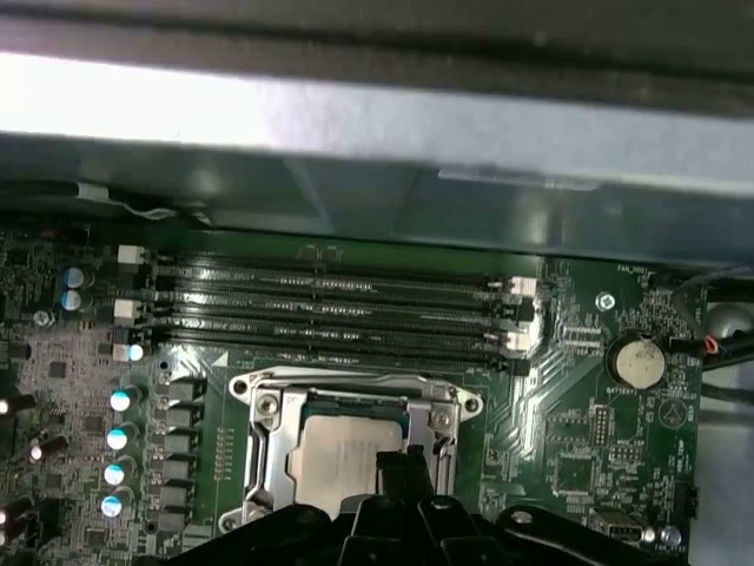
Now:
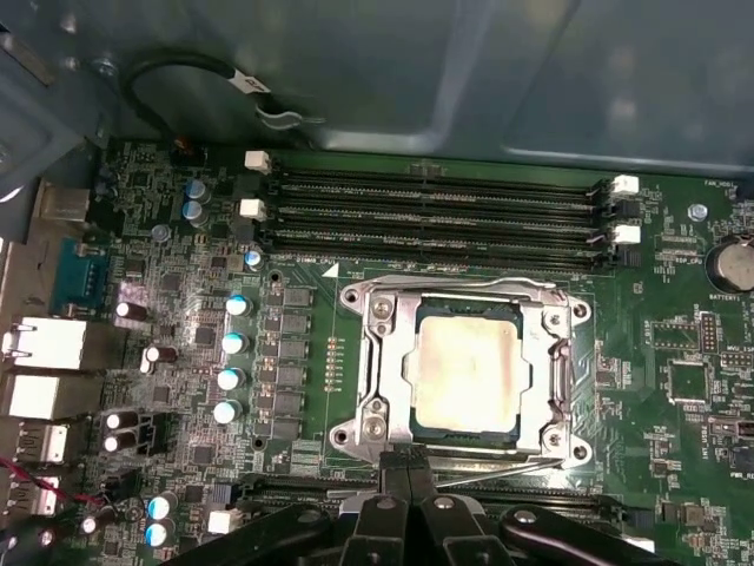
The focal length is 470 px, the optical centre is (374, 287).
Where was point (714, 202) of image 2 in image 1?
[624, 290]
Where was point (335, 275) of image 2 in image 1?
[224, 364]
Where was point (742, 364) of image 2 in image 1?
[630, 458]
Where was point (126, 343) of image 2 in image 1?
[15, 431]
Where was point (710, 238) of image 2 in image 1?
[616, 329]
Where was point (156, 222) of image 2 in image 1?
[38, 305]
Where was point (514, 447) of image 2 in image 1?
hidden
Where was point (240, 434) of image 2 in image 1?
[133, 519]
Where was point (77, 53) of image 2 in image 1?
out of view
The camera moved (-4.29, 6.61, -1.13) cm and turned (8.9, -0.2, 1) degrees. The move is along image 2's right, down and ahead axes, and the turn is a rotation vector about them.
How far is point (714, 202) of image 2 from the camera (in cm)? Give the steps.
Match in image 1: (624, 290)
Lens distortion: small
Corrected for the turn = (624, 290) rotated by (-8.9, 0.2, -1) degrees = (630, 359)
Shift in y = 359 - 202 = 157 px
Pixels from centre = 359 - 287 = 72 px
Depth = (focal length * move down - pixels from centre * move ahead) / shift = (470 * 6.61 - 72 * (-1.13)) / 157 = (3106.7 - (-81.36)) / 157 = 3188.06 / 157 = 20.3 cm
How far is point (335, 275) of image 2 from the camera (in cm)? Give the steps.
Match in image 1: (224, 364)
Lens distortion: small
Corrected for the turn = (224, 364) rotated by (-8.9, 0.2, -1) degrees = (222, 444)
Shift in y = 444 - 275 = 169 px
Pixels from centre = 444 - 287 = 157 px
Depth = (focal length * move down - pixels from centre * move ahead) / shift = (470 * 6.61 - 157 * (-1.13)) / 169 = (3106.7 - (-177.41)) / 169 = 3284.11 / 169 = 19.4 cm
